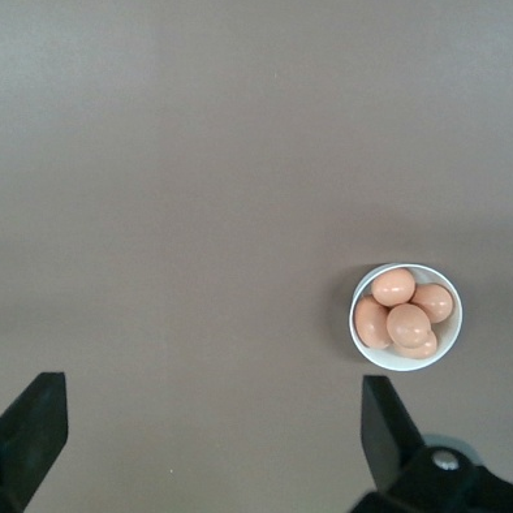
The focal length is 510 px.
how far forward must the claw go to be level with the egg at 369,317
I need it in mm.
Looks like 351 millimetres.
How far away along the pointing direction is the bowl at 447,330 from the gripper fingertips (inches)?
I'd say 13.9 inches.
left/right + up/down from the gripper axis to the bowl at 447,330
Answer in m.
Move the gripper 0.220 metres to the right and 0.117 metres down.
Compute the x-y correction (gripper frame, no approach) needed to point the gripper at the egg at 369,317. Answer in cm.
To line the gripper up with the egg at 369,317 in its own frame, it should move 13.7 centimetres to the right and 10.1 centimetres down.
